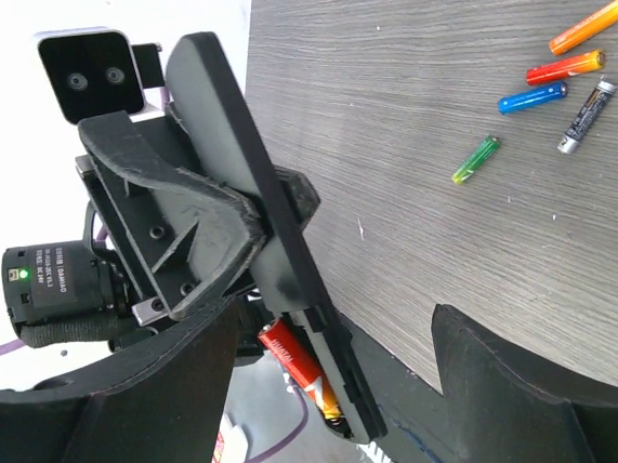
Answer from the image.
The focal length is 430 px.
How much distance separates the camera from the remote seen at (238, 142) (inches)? 5.2 in
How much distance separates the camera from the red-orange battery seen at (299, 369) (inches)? 6.2 in
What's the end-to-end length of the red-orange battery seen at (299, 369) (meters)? 0.046 m
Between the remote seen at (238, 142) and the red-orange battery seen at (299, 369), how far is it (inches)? 3.2 in
